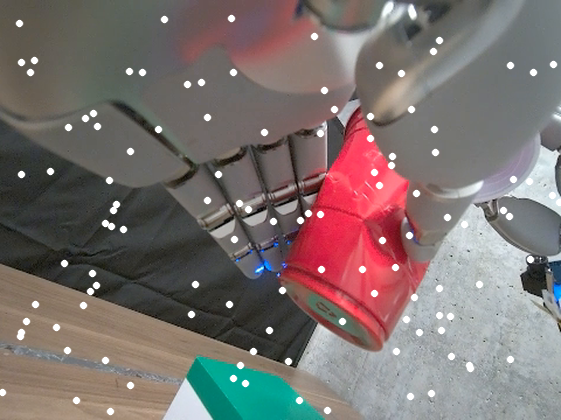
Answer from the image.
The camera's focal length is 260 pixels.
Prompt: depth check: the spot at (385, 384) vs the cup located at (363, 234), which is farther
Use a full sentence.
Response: Between the spot at (385, 384) and the cup located at (363, 234), the more distant from the lens is the spot at (385, 384).

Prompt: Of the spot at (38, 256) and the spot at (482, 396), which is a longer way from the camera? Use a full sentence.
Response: Looking at the spot at (38, 256) and the spot at (482, 396), the one further back is the spot at (482, 396).

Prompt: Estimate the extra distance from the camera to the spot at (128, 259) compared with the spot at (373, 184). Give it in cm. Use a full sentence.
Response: In this image, the spot at (128, 259) is behind the spot at (373, 184) by roughly 53.5 cm.

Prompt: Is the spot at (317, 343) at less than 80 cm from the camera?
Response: Nope.

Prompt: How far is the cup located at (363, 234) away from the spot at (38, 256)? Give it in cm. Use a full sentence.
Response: Going straight from the cup located at (363, 234) to the spot at (38, 256) covers 67.2 cm.

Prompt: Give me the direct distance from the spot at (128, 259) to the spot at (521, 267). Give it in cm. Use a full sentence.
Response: The spot at (128, 259) and the spot at (521, 267) are 107.1 cm apart.

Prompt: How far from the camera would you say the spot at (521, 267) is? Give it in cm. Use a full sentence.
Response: The scene depth at the spot at (521, 267) is 71.1 cm.

